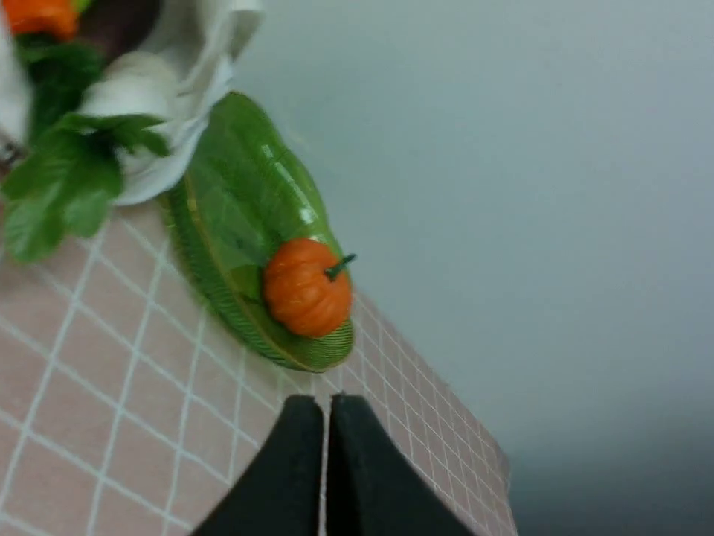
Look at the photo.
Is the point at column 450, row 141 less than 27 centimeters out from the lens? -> No.
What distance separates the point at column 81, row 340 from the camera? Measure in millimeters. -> It's about 336 millimeters away.
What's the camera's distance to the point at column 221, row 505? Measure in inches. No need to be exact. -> About 3 inches from the camera.
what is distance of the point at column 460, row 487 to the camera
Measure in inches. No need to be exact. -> Estimated at 31 inches.
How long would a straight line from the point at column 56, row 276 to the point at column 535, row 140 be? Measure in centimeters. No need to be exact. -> Best guess: 44 centimeters.
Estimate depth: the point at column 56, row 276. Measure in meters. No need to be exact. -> It's roughly 0.34 meters from the lens.
